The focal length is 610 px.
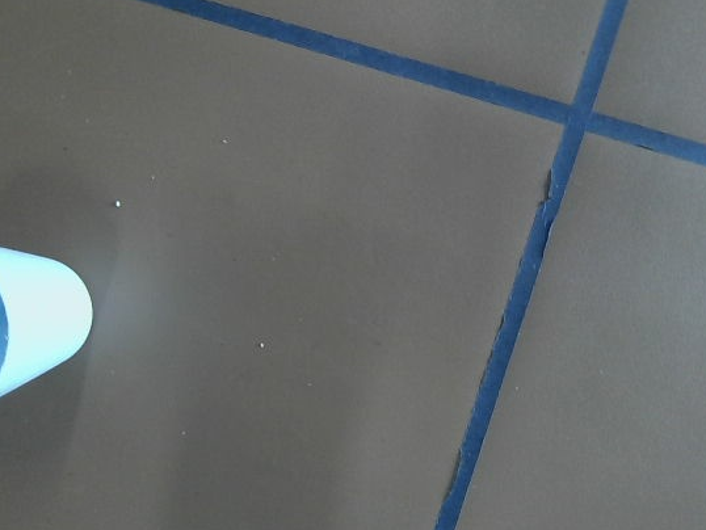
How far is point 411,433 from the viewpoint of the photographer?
309 mm

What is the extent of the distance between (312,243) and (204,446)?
12.1 centimetres

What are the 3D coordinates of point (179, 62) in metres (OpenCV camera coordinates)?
(-0.089, -0.104, 0.317)

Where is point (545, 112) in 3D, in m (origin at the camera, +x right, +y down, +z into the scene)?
(0.096, -0.076, 0.302)

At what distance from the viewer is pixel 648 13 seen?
0.297 meters

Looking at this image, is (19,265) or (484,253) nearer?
(19,265)

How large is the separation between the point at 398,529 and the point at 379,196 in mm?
173

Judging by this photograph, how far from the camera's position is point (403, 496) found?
1.016 ft

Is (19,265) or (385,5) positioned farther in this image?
(385,5)

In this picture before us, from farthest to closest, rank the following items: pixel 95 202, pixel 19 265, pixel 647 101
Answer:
pixel 95 202 > pixel 647 101 > pixel 19 265

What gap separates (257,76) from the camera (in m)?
0.314

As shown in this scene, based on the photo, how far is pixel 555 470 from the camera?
0.995 ft

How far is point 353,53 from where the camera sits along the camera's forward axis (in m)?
0.310

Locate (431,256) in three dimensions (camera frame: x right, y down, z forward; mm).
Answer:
(40, -4, 307)

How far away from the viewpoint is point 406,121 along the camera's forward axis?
0.307 meters

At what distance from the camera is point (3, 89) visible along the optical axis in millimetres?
325

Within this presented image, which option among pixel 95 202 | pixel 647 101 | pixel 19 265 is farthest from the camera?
pixel 95 202

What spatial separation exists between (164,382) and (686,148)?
0.953ft

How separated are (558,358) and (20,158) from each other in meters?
0.298

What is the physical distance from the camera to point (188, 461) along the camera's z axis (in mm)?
319

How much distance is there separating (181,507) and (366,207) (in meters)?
0.185

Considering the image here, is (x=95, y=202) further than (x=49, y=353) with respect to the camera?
Yes
